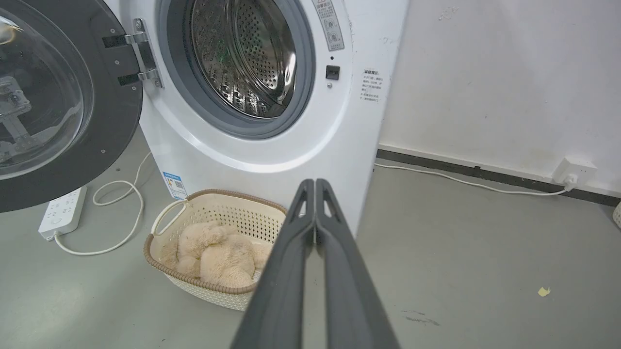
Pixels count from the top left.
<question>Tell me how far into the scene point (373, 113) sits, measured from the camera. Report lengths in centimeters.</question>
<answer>Roughly 38.7 centimeters from the viewpoint.</answer>
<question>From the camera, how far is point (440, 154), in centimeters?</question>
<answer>About 92.5 centimeters.</answer>
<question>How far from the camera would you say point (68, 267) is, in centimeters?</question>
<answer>Estimated at 61.4 centimeters.</answer>
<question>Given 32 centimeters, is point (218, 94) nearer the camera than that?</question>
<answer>nope</answer>
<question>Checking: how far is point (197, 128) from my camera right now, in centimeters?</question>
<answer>About 58.1 centimeters.</answer>
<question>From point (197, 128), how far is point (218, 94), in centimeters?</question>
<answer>Close to 10.3 centimeters.</answer>
